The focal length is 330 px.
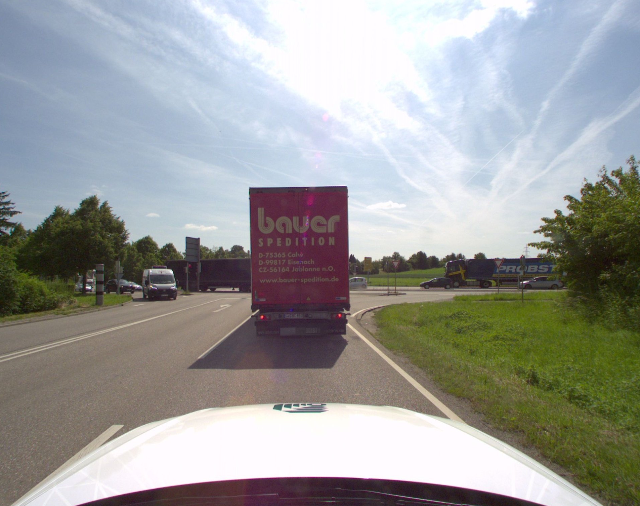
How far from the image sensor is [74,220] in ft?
96.0

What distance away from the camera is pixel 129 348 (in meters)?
7.02

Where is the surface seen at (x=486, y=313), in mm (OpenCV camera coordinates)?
(6237, 2312, 12774)

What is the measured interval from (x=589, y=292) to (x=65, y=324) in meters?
18.8

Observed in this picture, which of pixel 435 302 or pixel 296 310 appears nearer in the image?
pixel 296 310

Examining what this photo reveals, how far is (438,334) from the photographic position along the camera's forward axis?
985 cm

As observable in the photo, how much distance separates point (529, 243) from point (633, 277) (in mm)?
6488

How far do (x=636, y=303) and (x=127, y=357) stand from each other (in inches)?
500

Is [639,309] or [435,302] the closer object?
[639,309]

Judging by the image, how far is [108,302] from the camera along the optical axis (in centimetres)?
1957

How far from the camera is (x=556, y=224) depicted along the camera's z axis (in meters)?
13.0

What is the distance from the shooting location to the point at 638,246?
9402 mm

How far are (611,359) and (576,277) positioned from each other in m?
7.88

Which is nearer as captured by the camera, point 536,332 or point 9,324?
point 536,332

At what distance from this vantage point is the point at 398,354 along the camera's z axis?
21.8 feet

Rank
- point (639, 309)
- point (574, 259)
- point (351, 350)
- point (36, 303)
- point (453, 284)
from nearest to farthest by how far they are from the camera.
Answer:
1. point (351, 350)
2. point (639, 309)
3. point (574, 259)
4. point (36, 303)
5. point (453, 284)

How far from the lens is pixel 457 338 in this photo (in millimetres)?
8811

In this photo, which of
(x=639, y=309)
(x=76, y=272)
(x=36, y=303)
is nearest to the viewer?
(x=639, y=309)

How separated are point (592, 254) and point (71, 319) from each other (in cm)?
1982

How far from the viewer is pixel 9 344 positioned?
7298 millimetres

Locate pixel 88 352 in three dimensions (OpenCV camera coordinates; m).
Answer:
(-5.03, 2.12, 6.52)

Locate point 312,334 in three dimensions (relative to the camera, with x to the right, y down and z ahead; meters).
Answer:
(-0.24, 2.20, 8.73)

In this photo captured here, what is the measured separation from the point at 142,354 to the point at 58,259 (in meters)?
29.0
